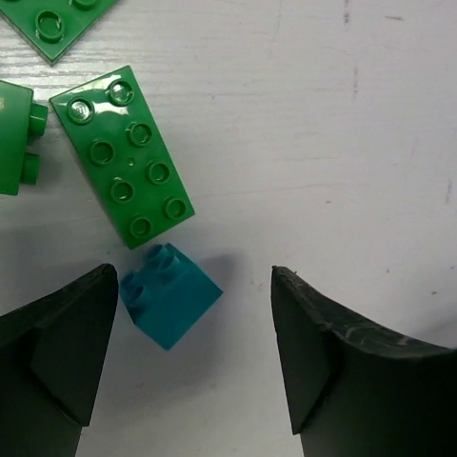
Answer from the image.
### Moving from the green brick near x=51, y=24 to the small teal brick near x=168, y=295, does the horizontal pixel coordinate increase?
yes

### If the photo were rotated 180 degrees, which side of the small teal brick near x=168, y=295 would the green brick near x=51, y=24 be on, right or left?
right

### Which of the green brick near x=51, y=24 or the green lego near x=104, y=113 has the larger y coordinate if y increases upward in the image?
the green brick

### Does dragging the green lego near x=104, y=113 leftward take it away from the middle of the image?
yes

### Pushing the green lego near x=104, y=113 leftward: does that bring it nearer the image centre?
no

